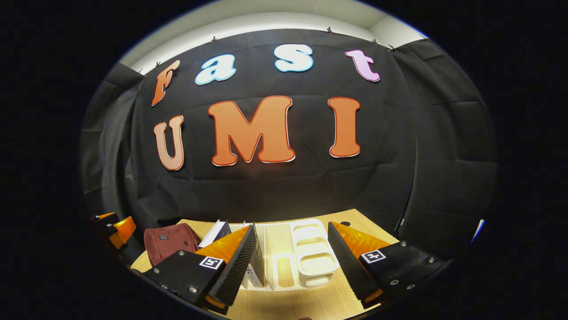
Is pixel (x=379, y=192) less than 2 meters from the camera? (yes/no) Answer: yes
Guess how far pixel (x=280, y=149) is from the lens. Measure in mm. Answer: 588 millimeters
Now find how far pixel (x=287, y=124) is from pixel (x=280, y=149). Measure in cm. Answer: 12.0 centimeters
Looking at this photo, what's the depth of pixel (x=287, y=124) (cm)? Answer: 56.6 centimeters
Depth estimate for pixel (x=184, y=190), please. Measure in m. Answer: 0.594 meters
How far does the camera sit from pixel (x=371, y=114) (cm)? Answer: 59.2 centimeters
